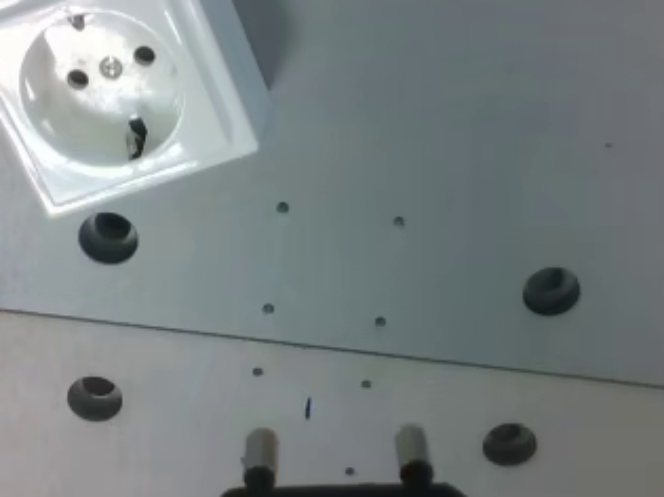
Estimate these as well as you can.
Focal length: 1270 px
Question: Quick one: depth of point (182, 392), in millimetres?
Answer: 424 mm

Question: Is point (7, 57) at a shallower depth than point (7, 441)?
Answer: yes

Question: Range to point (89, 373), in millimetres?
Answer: 420 mm

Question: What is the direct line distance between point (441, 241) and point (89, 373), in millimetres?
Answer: 125 mm

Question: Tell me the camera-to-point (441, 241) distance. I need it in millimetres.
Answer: 398 mm

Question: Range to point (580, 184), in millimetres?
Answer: 390 mm

